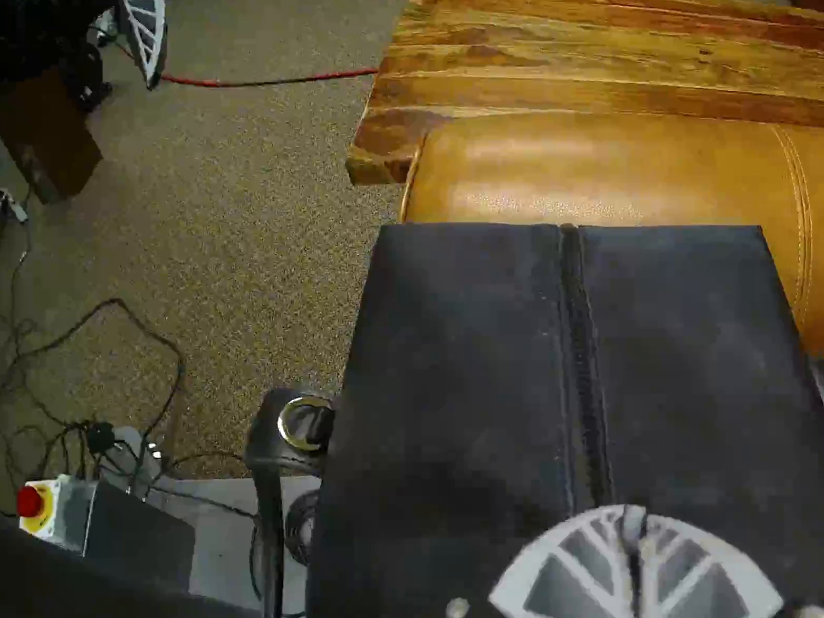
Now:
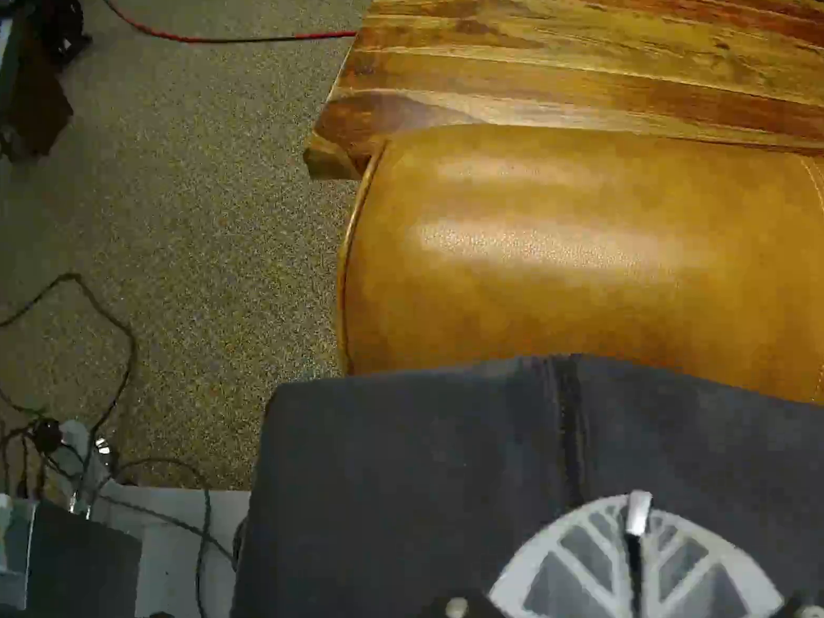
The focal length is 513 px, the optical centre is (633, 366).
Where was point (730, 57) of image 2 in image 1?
[713, 61]
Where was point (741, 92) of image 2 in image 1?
[724, 90]
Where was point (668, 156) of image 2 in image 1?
[655, 126]
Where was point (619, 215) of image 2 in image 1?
[618, 169]
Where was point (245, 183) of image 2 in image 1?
[278, 211]
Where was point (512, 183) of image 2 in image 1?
[532, 151]
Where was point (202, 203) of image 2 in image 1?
[239, 231]
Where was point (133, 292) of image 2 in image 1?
[178, 312]
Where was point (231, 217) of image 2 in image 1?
[267, 241]
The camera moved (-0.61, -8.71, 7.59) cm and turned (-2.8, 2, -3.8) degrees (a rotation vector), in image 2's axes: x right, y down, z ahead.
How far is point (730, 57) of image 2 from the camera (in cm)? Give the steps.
In image 1: (713, 61)
Lens distortion: too large to triangulate
Depth by eye ~ 83.5 cm
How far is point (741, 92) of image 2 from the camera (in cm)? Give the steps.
In image 1: (724, 90)
Lens distortion: too large to triangulate
Depth by eye ~ 79.1 cm
